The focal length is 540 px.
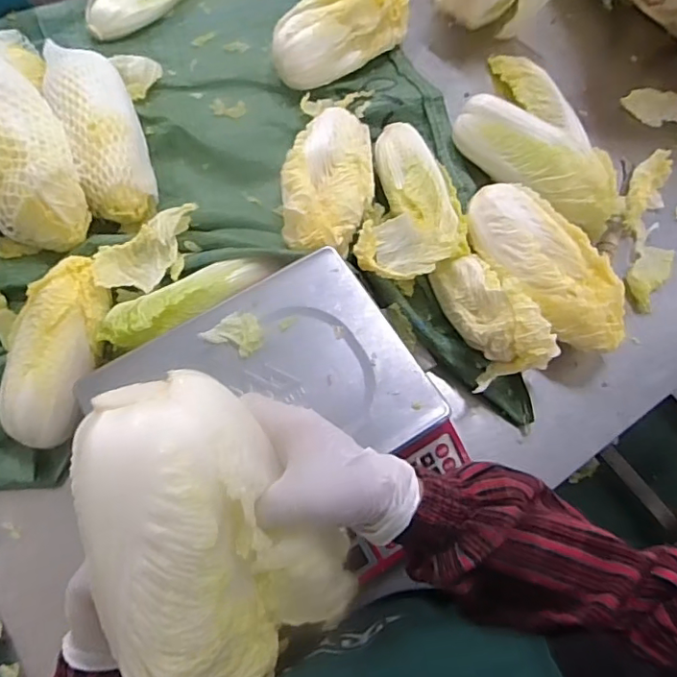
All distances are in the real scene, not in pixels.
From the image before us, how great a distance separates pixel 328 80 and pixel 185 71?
202 millimetres

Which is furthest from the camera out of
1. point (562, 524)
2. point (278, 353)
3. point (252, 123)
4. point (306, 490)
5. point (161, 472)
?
point (252, 123)

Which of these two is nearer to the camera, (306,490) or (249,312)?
(306,490)

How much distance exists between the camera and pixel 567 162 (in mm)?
667

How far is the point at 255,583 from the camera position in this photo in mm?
301

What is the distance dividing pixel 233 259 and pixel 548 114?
1.555 ft

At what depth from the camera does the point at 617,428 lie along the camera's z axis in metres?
0.635

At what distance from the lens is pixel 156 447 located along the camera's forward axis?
26.5 cm

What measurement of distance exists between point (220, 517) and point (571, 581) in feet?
0.731

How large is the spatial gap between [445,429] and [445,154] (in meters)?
0.401

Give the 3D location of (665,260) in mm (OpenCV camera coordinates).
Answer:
(424, -99, 706)

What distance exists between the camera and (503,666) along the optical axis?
0.257 metres

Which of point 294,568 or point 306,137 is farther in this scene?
point 306,137

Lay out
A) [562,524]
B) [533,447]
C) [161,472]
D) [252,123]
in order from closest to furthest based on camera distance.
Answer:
[161,472] → [562,524] → [533,447] → [252,123]

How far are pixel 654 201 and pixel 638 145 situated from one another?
11.7 centimetres

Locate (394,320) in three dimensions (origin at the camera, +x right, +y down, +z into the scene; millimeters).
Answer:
(65, -20, 631)

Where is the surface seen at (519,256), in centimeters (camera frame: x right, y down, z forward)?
(20.4, -9.0, 61.6)

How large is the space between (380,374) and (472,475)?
18.8cm

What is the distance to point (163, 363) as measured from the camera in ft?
1.685

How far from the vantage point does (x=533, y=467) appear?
0.619 metres

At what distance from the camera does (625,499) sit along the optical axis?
4.345 feet

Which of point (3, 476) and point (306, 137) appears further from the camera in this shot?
point (306, 137)

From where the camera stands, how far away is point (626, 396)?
64.8cm
